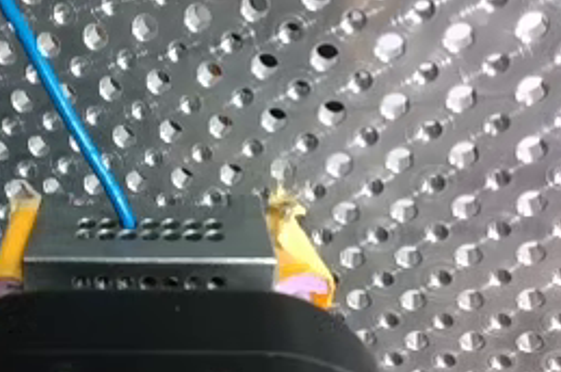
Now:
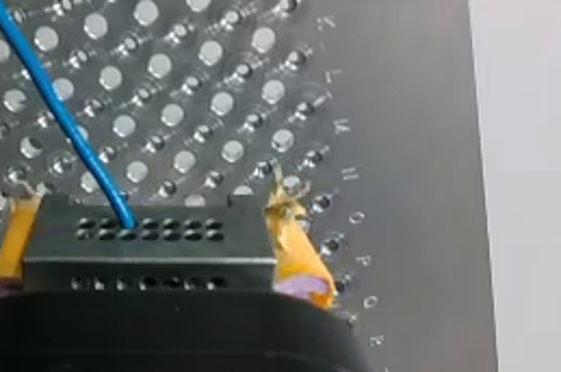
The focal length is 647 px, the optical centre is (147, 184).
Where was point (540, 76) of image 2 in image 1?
out of view
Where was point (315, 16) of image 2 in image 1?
out of view
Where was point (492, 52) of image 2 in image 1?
out of view
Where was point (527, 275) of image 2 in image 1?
out of view
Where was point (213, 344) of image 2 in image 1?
on the gripper
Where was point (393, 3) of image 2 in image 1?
out of view
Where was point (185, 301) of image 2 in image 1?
on the gripper
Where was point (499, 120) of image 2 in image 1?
out of view
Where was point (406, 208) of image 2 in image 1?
out of view
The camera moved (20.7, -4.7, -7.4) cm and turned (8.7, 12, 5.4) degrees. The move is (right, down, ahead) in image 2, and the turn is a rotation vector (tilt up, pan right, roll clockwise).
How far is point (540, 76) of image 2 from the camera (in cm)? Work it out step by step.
Match in image 1: out of view, so can't triangulate
Depth by eye ≈ 24.3 cm
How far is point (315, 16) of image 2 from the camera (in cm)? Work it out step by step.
Match in image 1: out of view, so can't triangulate
Depth by eye ≈ 24.0 cm
